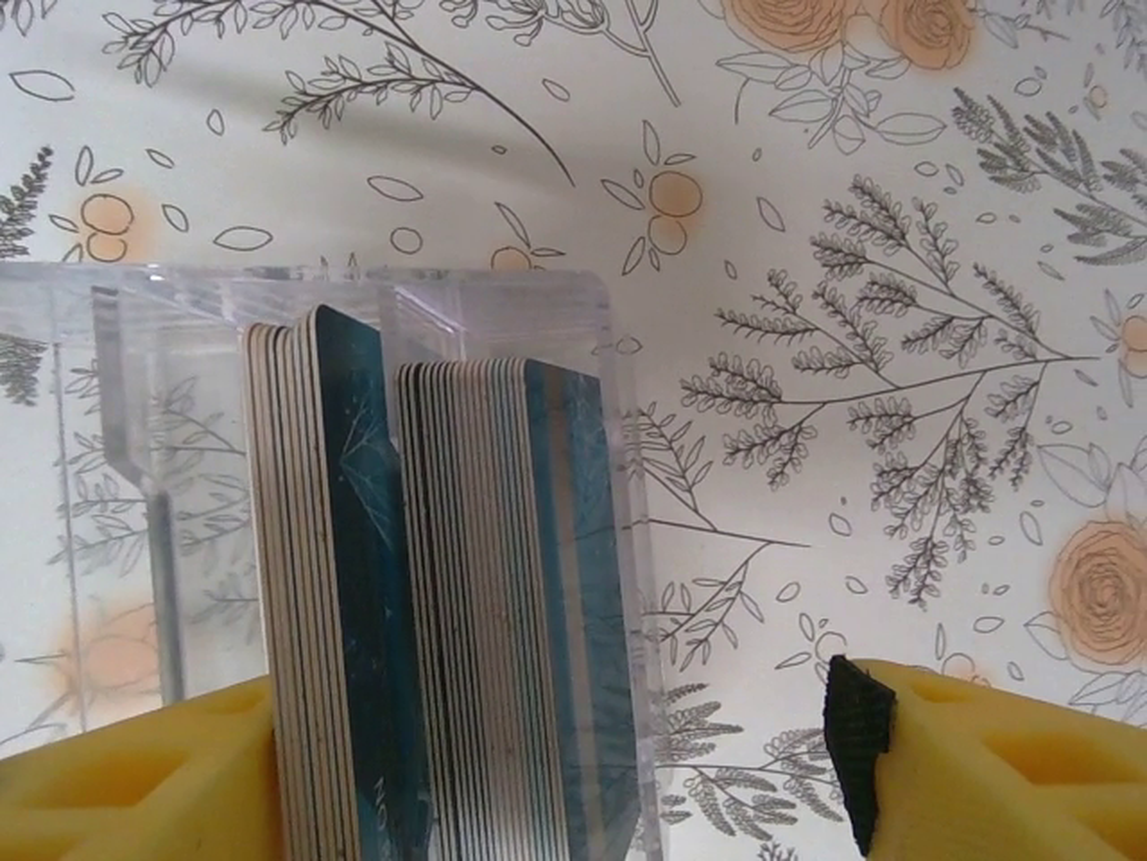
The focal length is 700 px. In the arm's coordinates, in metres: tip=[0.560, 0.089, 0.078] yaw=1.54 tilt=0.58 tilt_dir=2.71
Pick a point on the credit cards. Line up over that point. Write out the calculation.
Credit cards: pixel (486, 612)
Where the gripper would land: (518, 621)
Gap right in the picture ≈ -0.015 m
Gap up in the picture ≈ 0.014 m
Picture right, in the arm's axes = (cos(yaw), sin(yaw)) = (cos(1.54), sin(1.54)) = (0.031, 1.000)
Picture up, in the arm's axes = (-sin(yaw), cos(yaw)) = (-1.000, 0.031)
Move = gap right × picture right + gap up × picture up = -0.015 × (0.031, 1.000) + 0.014 × (-1.000, 0.031) = (-0.014, -0.015) m
Goal = tip + move = (0.560, 0.089) + (-0.014, -0.015) = (0.546, 0.074) m
Distance to move = √((-0.014)² + (-0.015)²) = 0.021 m
Already lined up (within 0.02 m)? 0.021 ≥ 0.02, so no
